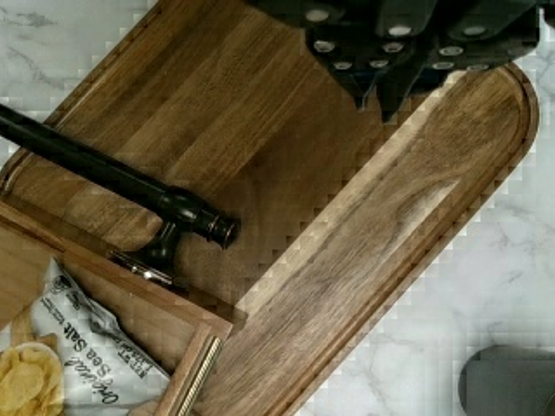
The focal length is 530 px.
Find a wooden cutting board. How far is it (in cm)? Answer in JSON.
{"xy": [210, 103], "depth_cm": 44.2}
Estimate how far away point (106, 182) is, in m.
0.38
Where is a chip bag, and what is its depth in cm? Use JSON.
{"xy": [59, 366], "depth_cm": 36.1}
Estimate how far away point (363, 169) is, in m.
0.43
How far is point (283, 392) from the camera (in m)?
0.41
